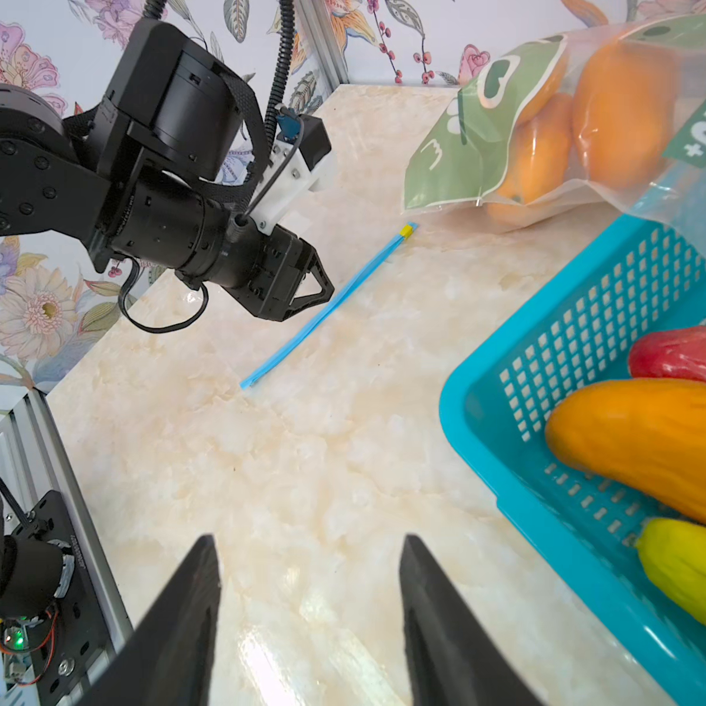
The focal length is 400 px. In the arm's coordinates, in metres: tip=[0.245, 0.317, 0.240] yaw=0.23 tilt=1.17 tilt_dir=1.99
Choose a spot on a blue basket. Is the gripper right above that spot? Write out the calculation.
Blue basket: pixel (639, 283)
Going straight down, the gripper lands at: (456, 633)
Gap right in the image ≈ 0.162 m
Gap up in the image ≈ 0.171 m
Image right, in the arm's axes = (cos(yaw), sin(yaw)) = (cos(0.23), sin(0.23)) = (0.974, 0.228)
Image up, in the arm's axes = (-sin(yaw), cos(yaw)) = (-0.228, 0.974)
Move = gap right · image right + gap up · image up = 0.162 · (0.974, 0.228) + 0.171 · (-0.228, 0.974) = (0.119, 0.203) m
Target = tip + move = (0.245, 0.317) + (0.119, 0.203) = (0.364, 0.520) m
Length of the move = √(0.119² + 0.203²) = 0.235 m
Lined up (within 0.02 m)? 0.235 ≥ 0.02, so no
